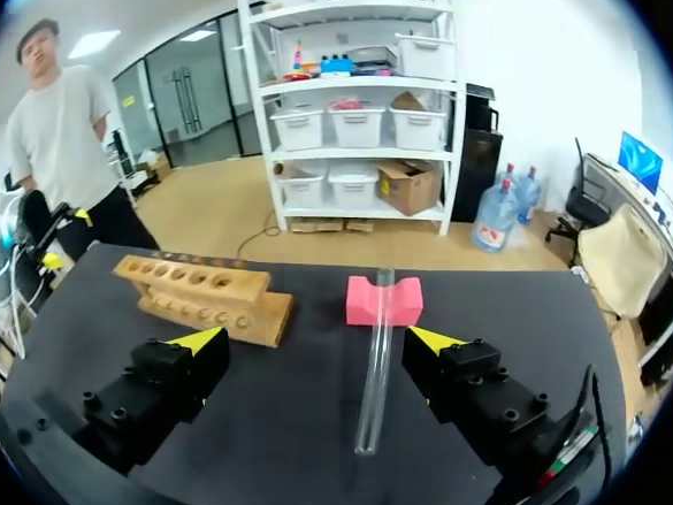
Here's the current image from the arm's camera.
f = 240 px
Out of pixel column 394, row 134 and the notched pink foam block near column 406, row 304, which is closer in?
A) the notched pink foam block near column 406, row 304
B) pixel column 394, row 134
A) the notched pink foam block near column 406, row 304
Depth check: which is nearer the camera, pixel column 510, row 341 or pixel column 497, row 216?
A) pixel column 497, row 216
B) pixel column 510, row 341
B) pixel column 510, row 341
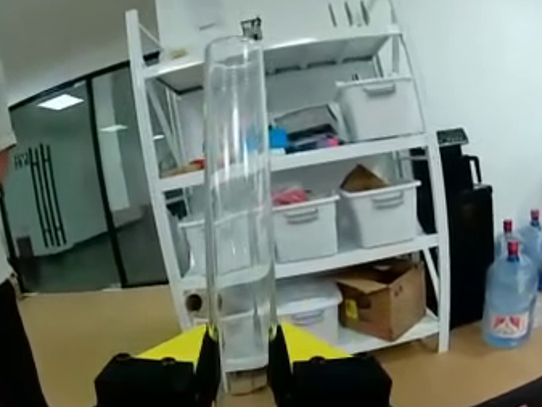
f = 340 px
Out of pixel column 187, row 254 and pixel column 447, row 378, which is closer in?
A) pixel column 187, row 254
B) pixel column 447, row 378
B) pixel column 447, row 378
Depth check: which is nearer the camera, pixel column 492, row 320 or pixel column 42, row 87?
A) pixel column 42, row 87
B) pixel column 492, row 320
B) pixel column 492, row 320
